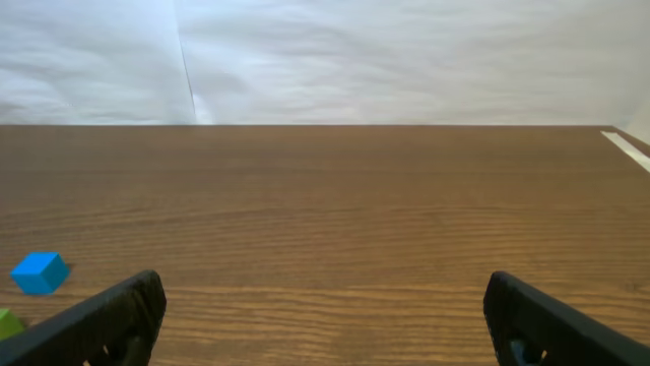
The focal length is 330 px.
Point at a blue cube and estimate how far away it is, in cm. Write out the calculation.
Pixel: (40, 273)
Opposite edges: (25, 257), (56, 288)
Apparent span = √((56 - 25)² + (288 - 257)²) = 44 px
Real span ≈ 4.0 cm
Distance from the camera = focal length · real span / apparent span = 330 · 4.0 / 44 = 30.0 cm
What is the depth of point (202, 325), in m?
0.277
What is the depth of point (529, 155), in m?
0.540
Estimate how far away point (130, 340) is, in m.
0.088
